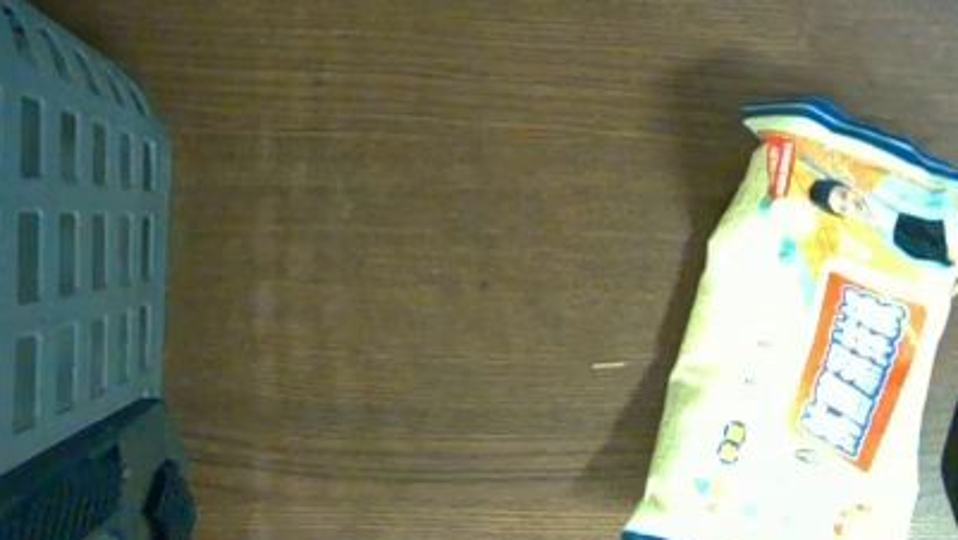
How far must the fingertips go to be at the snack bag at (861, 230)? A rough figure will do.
Approximately 0.27 m
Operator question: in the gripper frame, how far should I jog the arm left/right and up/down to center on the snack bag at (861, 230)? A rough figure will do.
Right: 0.13 m / down: 0.10 m
